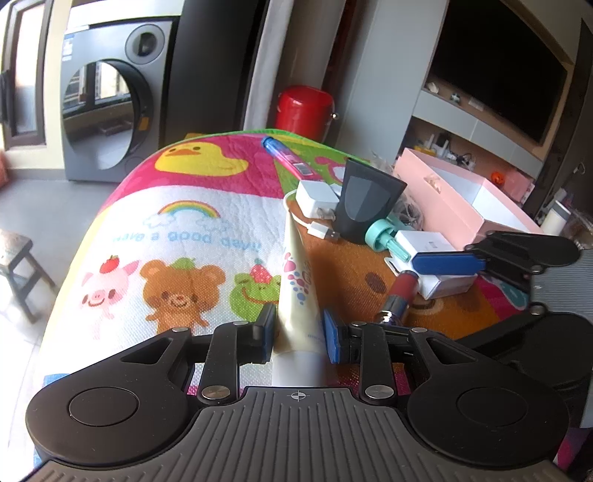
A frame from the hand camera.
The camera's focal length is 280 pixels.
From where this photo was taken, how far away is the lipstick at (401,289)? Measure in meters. Approximately 0.195 meters
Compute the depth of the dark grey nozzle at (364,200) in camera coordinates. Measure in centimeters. Approximately 24.9 centimeters
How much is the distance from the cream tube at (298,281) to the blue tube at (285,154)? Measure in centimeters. Approximately 26.0 centimeters
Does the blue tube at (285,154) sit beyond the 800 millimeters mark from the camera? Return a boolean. False
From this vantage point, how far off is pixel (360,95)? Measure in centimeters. Approximately 152.3 centimeters
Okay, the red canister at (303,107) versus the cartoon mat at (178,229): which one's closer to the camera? The cartoon mat
